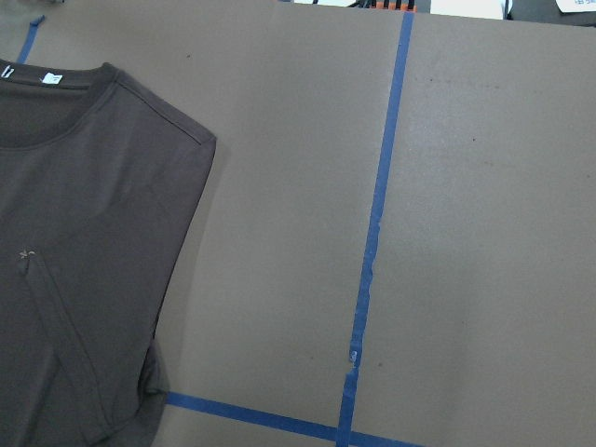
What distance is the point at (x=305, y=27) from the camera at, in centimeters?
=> ~44.5 cm
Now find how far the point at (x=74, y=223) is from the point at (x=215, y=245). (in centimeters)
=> ~13.9 cm
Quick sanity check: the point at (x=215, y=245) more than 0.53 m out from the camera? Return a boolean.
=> false
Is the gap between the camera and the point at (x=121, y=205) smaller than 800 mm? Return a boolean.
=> true
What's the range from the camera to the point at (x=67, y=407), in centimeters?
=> ~35.4 cm
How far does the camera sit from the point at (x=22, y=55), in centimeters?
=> ~46.8 cm
